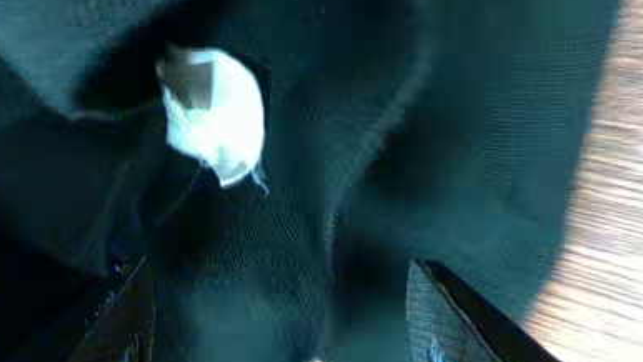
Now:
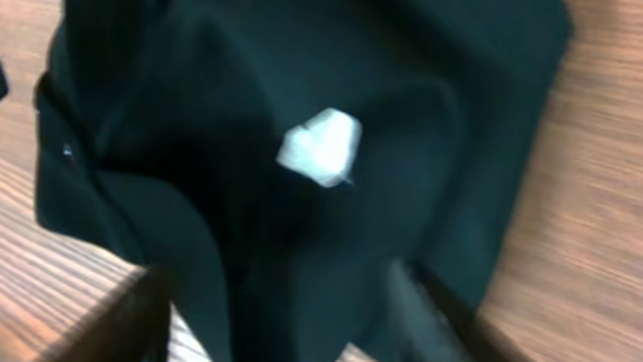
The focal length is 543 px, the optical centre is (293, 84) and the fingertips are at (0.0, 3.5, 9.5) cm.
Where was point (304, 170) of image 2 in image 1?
[198, 157]
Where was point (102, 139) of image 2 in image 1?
out of view
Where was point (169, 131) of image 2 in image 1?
out of view
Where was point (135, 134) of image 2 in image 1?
out of view
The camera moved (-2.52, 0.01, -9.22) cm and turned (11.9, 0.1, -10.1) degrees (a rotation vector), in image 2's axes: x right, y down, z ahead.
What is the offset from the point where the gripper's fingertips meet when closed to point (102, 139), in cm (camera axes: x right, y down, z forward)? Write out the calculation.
In image 1: out of view, so can't triangulate
Depth ≈ 21.1 cm
Right of the camera = (x - centre x) · depth / focal length = (102 - 293) · 21.1 / 543 = -7.4 cm
Down from the camera = (y - centre y) · depth / focal length = (139 - 84) · 21.1 / 543 = 2.1 cm
From the fingertips = (right, down, depth) - fingertips = (-7.4, 2.1, 21.1) - (0.0, 3.5, 9.5) = (-7.4, -1.4, 11.6) cm
Between the fingers? no
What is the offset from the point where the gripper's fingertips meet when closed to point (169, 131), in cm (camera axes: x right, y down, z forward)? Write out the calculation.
In image 1: out of view, so can't triangulate
Depth ≈ 20.7 cm
Right of the camera = (x - centre x) · depth / focal length = (169 - 293) · 20.7 / 543 = -4.7 cm
Down from the camera = (y - centre y) · depth / focal length = (131 - 84) · 20.7 / 543 = 1.8 cm
From the fingertips = (right, down, depth) - fingertips = (-4.7, 1.8, 20.7) - (0.0, 3.5, 9.5) = (-4.7, -1.7, 11.2) cm
Between the fingers? no
